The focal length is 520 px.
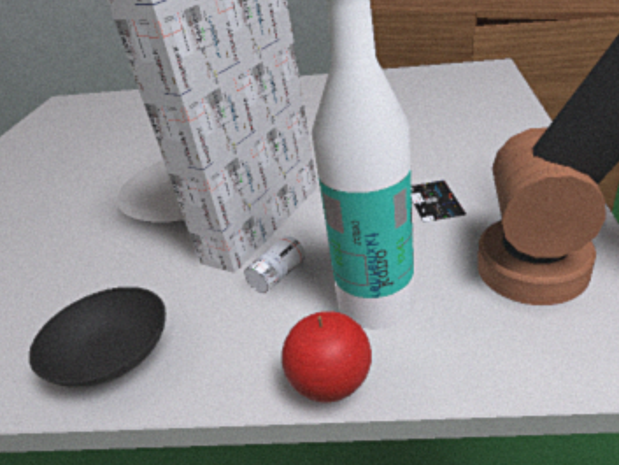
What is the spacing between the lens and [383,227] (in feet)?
1.364

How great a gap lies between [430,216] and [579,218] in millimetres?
213

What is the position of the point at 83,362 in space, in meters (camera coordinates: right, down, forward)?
(-0.207, 0.120, 0.502)

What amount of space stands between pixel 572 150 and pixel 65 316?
1.585ft

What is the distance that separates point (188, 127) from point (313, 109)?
1.563 ft

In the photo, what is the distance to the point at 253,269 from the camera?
1.745 ft

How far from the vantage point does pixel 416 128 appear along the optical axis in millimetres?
813

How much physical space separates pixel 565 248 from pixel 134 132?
758 mm

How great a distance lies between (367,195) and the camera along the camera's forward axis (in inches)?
15.64

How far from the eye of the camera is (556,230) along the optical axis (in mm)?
429

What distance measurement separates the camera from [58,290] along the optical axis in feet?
1.986

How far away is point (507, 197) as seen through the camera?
427mm

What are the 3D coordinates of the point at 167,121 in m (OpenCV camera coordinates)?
(-0.128, -0.101, 0.495)

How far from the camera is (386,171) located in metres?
0.389
